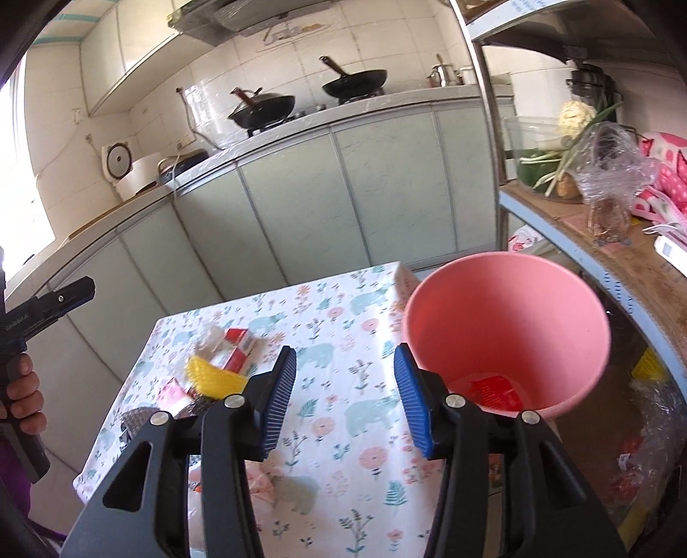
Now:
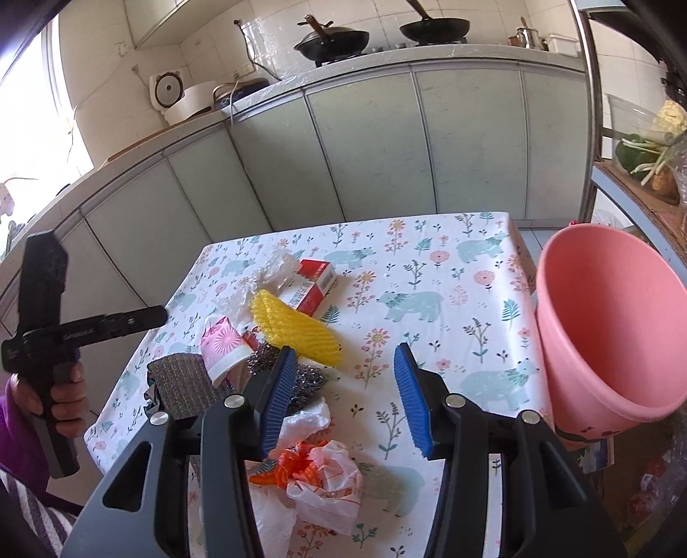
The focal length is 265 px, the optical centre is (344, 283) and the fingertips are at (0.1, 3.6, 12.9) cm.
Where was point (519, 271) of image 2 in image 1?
[400, 314]
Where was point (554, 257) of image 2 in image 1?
[430, 295]
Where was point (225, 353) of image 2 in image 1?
[174, 403]
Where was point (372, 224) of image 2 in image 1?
[284, 292]
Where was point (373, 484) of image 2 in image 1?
[283, 491]
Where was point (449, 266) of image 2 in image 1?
[342, 319]
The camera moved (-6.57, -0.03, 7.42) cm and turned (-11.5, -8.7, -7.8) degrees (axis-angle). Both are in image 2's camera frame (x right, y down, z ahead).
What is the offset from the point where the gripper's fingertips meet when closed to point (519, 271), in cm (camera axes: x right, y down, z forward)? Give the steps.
Same point in image 1: (400, 314)
Lens distortion: too large to triangulate
Depth ≈ 22.8 cm
Right of the camera ≈ 17.9 cm
Down from the camera ≈ -1.2 cm
Offset = (right, down, depth) - fingertips = (17.9, -1.2, 22.8) - (0.1, 3.6, 12.9) = (17.8, -4.8, 9.9) cm
Between the fingers? no
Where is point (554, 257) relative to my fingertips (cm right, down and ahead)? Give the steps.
Same point in image 1: (430, 295)
Lens distortion: too large to triangulate
Depth ≈ 20.0 cm
Right of the camera ≈ 20.8 cm
Down from the camera ≈ -2.6 cm
Offset = (right, down, depth) - fingertips = (20.8, -2.6, 20.0) - (0.1, 3.6, 12.9) = (20.7, -6.2, 7.1) cm
Between the fingers? no
